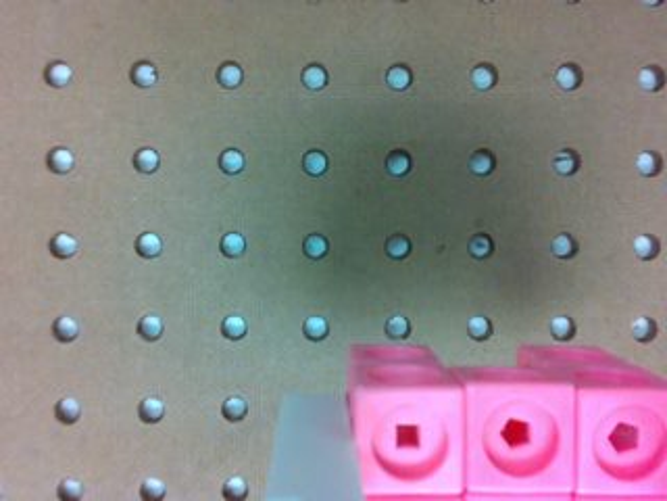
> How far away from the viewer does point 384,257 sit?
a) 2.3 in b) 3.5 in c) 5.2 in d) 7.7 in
d
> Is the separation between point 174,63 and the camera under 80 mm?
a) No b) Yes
a
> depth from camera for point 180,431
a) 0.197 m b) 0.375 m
a
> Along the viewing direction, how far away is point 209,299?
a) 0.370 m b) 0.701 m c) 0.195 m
c
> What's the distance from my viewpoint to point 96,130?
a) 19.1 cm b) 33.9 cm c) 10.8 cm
a
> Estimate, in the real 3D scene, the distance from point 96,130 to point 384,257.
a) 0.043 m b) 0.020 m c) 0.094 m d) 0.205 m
c
